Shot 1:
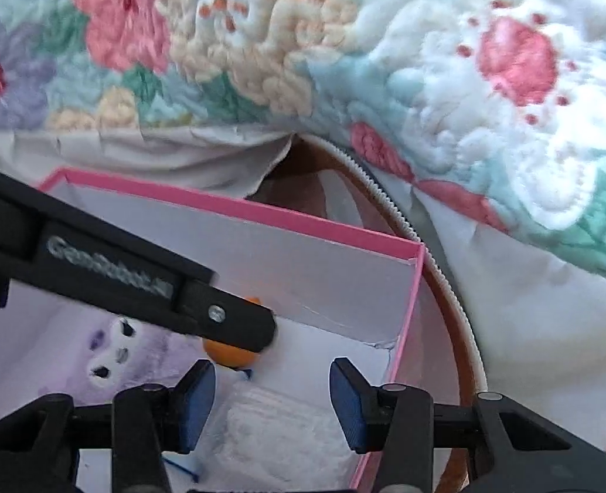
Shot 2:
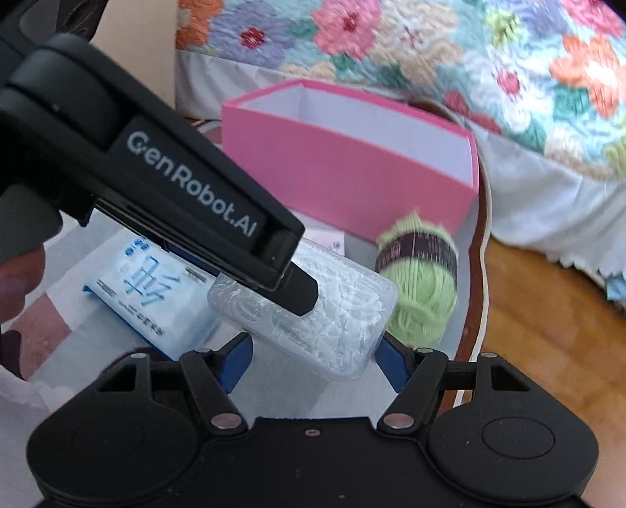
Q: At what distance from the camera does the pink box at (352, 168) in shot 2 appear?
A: around 10.4in
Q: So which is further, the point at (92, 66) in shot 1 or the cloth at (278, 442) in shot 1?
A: the point at (92, 66) in shot 1
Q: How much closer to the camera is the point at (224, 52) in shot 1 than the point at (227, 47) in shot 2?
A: 7.8in
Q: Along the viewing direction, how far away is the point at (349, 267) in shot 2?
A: around 5.2in
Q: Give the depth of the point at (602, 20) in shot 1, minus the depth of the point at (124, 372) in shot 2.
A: 2.2in
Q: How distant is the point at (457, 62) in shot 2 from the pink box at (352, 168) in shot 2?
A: around 10.6in
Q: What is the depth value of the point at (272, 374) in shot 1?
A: around 11.2in
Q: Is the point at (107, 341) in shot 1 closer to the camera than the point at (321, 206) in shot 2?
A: yes
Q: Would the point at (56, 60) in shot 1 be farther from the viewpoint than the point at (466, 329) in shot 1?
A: yes
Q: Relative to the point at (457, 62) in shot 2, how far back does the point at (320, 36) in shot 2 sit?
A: around 3.6in
